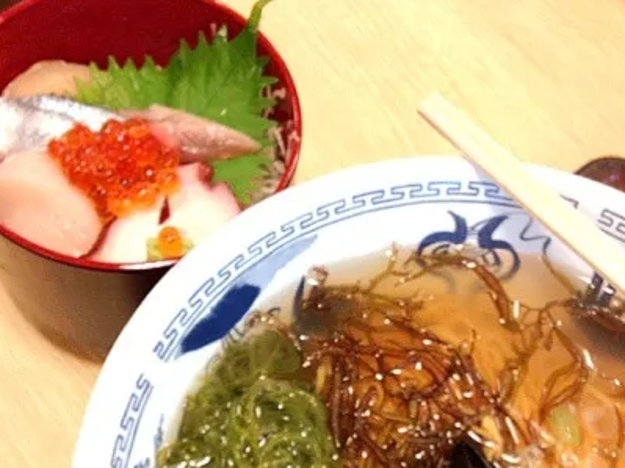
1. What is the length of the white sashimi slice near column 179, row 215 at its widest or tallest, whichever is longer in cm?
4.7cm, roughly.
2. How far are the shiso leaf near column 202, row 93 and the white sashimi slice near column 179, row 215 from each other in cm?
Just about 4.9cm.
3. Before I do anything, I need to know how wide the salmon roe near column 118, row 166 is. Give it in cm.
4.3cm
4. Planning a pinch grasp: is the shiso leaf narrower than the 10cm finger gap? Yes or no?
Yes.
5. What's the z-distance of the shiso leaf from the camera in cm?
49.0cm or so.
